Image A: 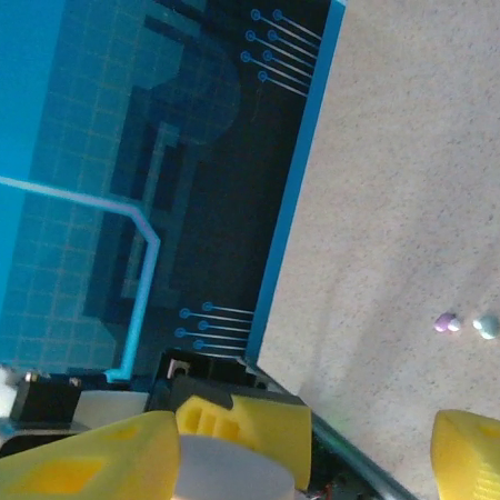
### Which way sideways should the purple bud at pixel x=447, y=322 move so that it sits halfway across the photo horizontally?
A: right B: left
B: left

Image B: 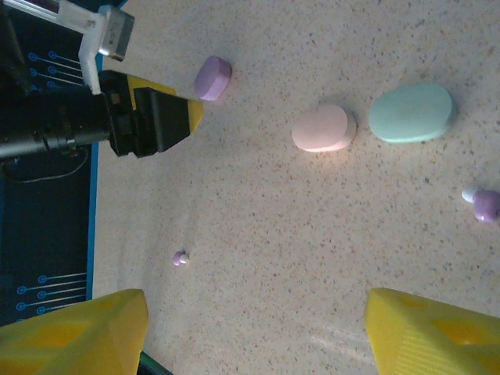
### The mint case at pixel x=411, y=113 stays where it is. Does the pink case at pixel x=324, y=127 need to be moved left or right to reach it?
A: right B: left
A: right

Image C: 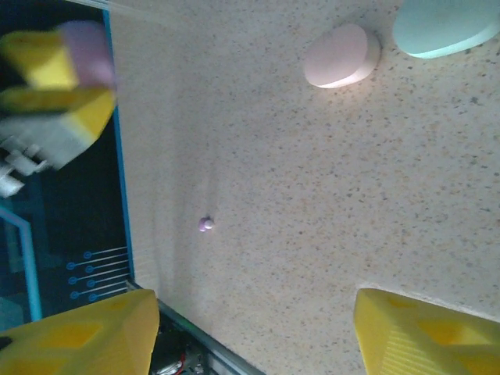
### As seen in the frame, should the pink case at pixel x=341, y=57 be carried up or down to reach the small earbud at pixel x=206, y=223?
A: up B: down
B: down

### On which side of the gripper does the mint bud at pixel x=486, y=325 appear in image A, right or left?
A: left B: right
B: right

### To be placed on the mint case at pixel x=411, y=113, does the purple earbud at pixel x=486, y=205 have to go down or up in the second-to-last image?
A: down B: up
B: up

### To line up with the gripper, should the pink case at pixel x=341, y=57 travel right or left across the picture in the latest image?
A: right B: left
B: left

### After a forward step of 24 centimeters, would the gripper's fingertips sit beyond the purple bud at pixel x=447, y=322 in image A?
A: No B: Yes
A: No

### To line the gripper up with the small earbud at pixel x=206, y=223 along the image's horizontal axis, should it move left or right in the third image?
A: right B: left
B: left

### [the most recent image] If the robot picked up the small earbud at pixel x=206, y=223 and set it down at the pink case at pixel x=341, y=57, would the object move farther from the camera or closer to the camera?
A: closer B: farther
A: closer

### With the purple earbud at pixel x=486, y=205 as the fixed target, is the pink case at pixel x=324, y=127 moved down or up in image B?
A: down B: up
A: down

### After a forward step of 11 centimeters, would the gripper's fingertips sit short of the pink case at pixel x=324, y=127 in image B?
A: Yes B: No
A: Yes

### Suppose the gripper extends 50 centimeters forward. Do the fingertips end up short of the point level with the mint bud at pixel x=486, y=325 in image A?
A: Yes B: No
B: No

